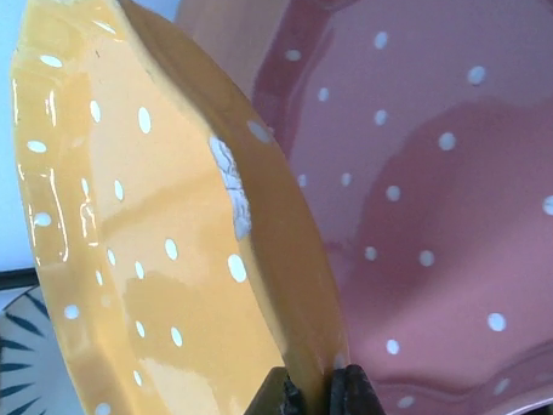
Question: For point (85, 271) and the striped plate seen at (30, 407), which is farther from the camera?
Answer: the striped plate seen at (30, 407)

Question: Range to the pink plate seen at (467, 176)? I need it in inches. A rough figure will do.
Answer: 6 in

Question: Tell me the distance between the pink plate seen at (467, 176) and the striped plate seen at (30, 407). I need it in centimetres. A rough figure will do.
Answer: 48 cm

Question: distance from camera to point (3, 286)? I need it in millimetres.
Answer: 911 mm

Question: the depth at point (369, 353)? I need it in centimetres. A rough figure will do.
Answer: 21 cm

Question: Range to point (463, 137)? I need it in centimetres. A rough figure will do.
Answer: 16 cm

